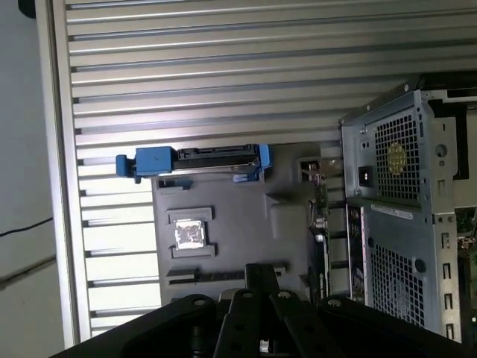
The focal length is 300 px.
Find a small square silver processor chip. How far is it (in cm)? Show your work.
Pixel: (189, 231)
Edges: (174, 235), (204, 233)
Apparent size = sqrt((204 - 174)^2 + (235 - 233)^2) = 30 px
Actual size ≈ 3.6 cm
Distance from the camera = focal length * actual size / apparent size = 300 * 3.6 / 30 = 36.0 cm
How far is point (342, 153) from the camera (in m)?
0.38
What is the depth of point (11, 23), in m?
1.19
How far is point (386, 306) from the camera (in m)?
0.29
